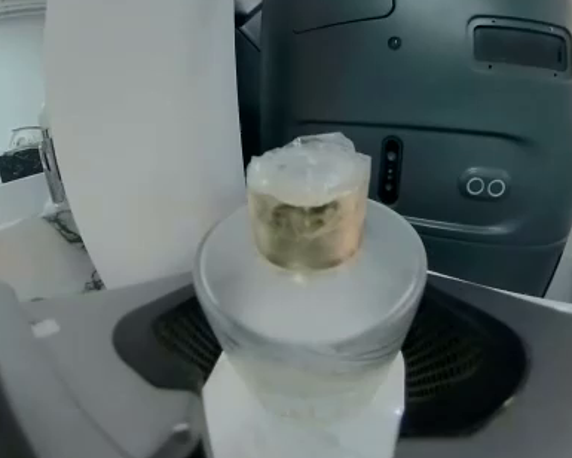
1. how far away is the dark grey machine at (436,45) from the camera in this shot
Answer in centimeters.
15.2 cm
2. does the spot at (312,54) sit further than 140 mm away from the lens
yep
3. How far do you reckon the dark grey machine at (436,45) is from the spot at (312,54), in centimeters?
16.4 cm
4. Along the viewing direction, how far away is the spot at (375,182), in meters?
0.276 m
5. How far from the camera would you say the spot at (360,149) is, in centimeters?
26.7 cm
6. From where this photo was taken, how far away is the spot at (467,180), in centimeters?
20.5 cm
